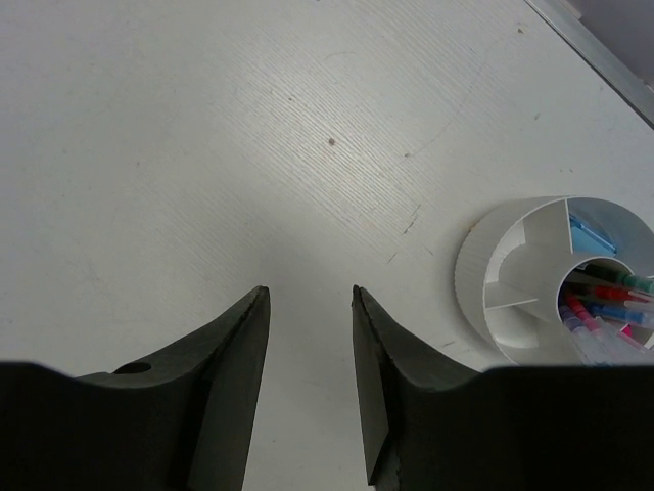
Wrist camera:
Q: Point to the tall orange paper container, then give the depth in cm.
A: can't see any tall orange paper container
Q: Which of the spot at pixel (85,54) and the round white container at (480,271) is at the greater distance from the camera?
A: the spot at pixel (85,54)
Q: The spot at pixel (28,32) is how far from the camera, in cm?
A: 36.7 centimeters
